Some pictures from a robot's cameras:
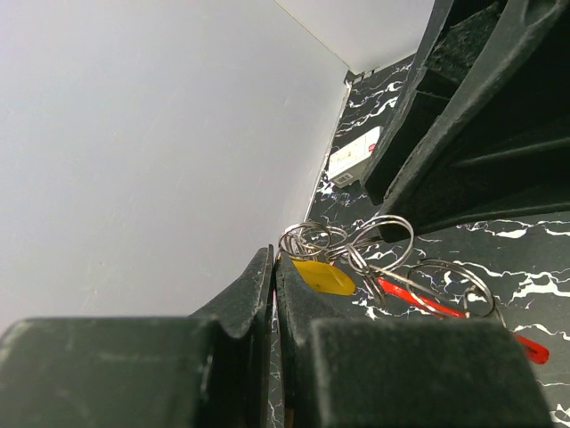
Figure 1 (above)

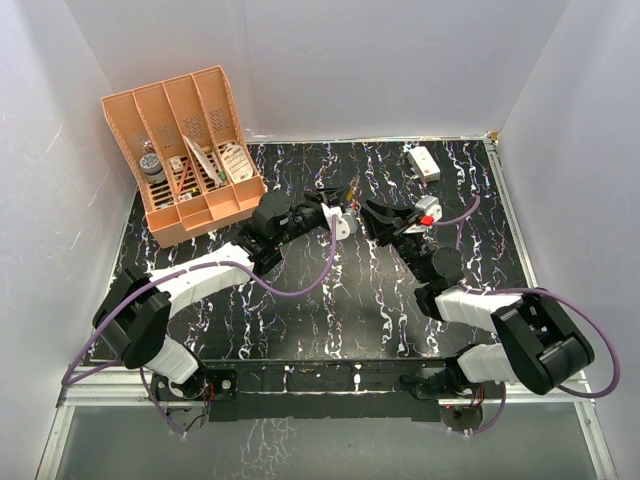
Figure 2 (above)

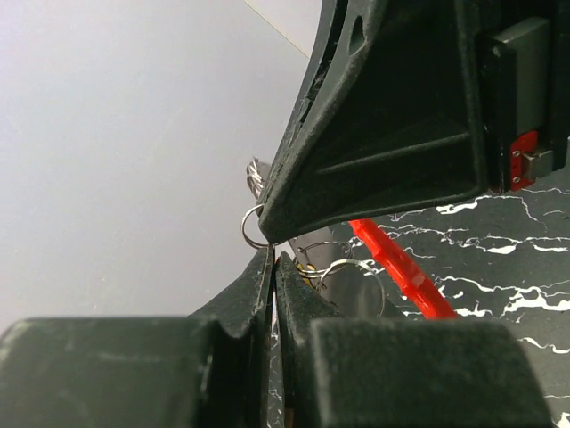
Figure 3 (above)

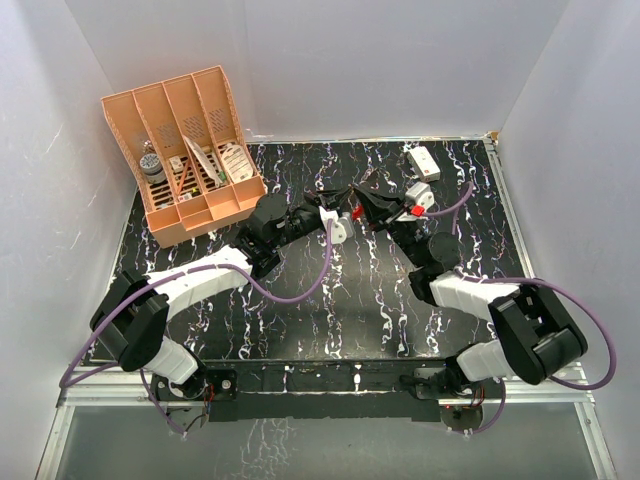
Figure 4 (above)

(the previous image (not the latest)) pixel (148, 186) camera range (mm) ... 575
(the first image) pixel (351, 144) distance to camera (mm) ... 585
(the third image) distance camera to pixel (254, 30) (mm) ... 701
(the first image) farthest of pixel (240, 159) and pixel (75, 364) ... pixel (240, 159)
